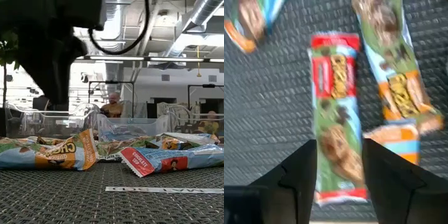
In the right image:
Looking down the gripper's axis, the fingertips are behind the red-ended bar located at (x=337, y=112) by 5.6 centimetres.
